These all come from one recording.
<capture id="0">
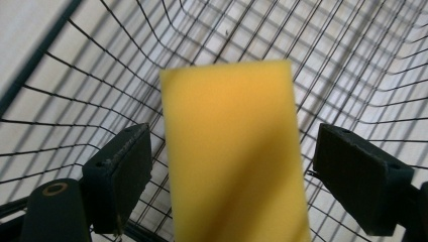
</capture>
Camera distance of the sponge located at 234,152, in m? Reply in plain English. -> I'd say 0.109 metres.
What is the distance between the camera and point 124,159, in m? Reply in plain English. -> Close to 0.071 metres.
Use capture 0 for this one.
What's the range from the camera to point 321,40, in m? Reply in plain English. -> Looks like 0.150 metres.
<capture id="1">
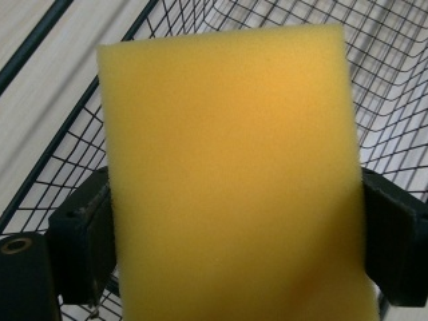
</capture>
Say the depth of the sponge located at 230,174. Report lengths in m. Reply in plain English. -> Estimated at 0.073 metres.
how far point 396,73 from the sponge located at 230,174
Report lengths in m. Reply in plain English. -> Around 0.205 metres.
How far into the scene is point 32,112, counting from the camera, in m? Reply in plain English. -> The depth is 0.198 metres.
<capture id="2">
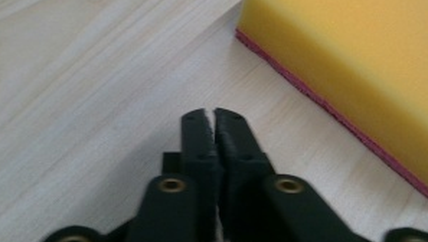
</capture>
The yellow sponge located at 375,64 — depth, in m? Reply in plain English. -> Its depth is about 0.120 metres.
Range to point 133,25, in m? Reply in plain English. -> I'd estimate 0.144 metres.
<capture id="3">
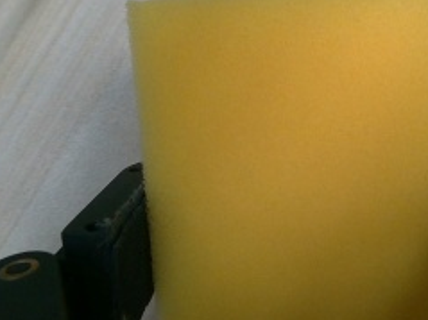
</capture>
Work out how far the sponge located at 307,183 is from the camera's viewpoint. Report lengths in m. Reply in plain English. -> I'd estimate 0.069 metres.
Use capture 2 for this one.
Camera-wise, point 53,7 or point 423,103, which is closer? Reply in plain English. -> The closer one is point 423,103.
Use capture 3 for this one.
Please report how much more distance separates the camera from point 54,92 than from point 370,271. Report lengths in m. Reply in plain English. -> Point 54,92 is 0.055 metres farther back.
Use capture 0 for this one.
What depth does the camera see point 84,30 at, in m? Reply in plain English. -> The depth is 0.142 metres.
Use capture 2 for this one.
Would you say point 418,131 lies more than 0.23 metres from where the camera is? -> No
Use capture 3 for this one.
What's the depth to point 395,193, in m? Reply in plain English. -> 0.068 metres.
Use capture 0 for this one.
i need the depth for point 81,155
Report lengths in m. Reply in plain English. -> The depth is 0.137 metres.
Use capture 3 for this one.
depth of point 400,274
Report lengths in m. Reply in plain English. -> The depth is 0.069 metres.
